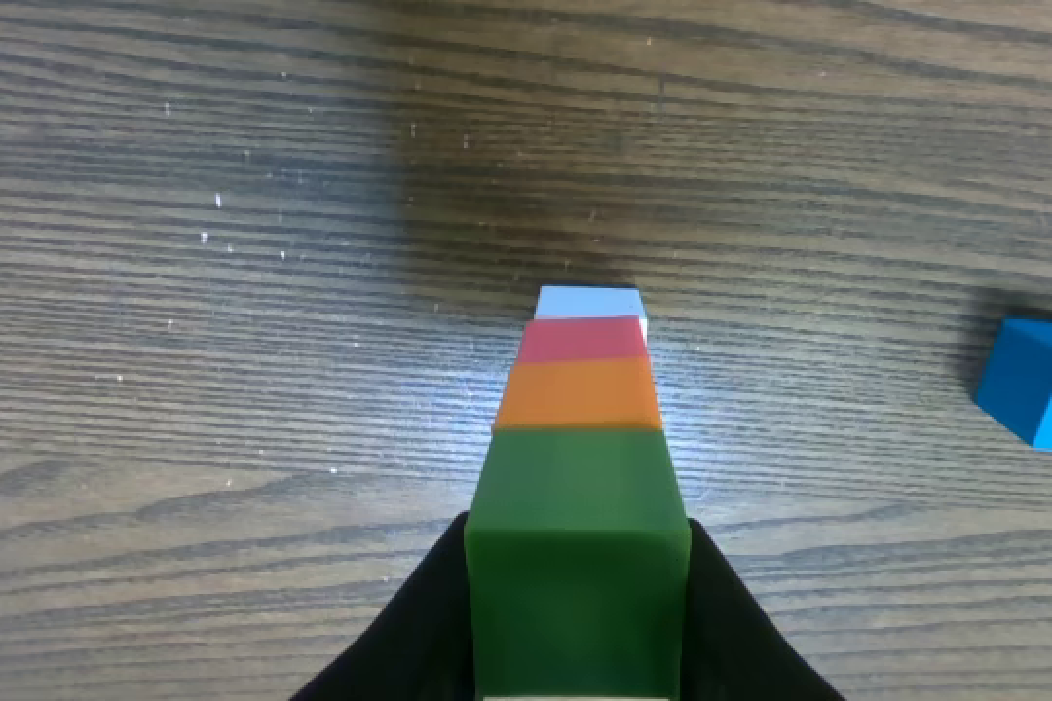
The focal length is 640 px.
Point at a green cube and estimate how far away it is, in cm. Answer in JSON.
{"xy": [579, 526], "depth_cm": 7.4}
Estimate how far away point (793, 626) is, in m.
0.209
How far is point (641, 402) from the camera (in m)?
0.100
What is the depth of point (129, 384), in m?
0.181
